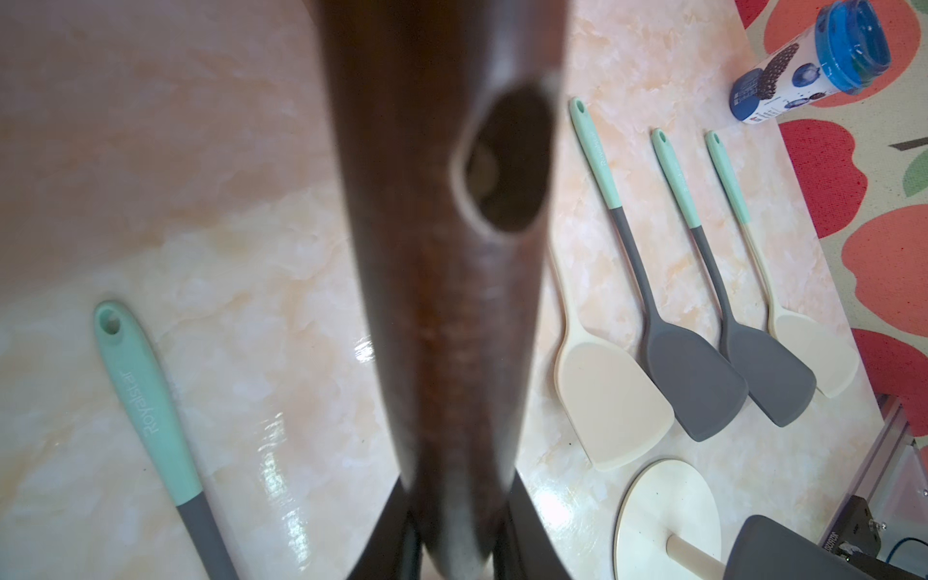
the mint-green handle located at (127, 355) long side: 11 cm
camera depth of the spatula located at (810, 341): 39 cm
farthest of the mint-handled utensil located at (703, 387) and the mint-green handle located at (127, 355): the mint-handled utensil
